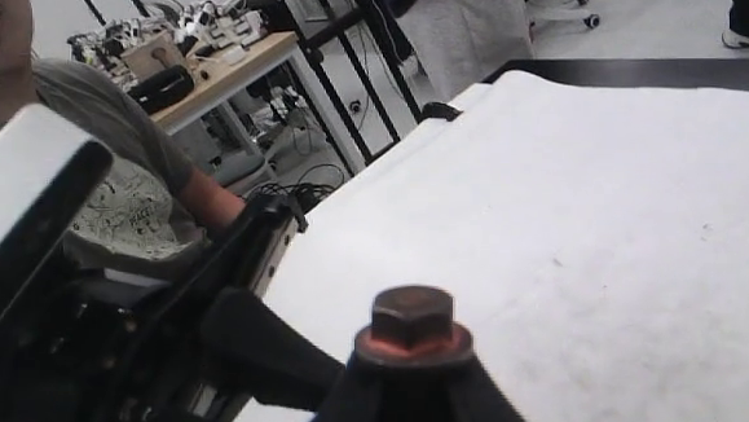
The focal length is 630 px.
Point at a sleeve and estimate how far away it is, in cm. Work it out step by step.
Position in the image: (172, 167)
Endpoints: (106, 77), (186, 184)
Apparent size = √((186 - 106)² + (184 - 77)²) = 134 px
True size ≈ 22.8 cm
Distance from the camera = focal length × true size / apparent size = 630 × 22.8 / 134 = 107.2 cm
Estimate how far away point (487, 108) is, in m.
0.805
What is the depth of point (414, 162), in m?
0.771
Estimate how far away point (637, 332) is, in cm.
41.8
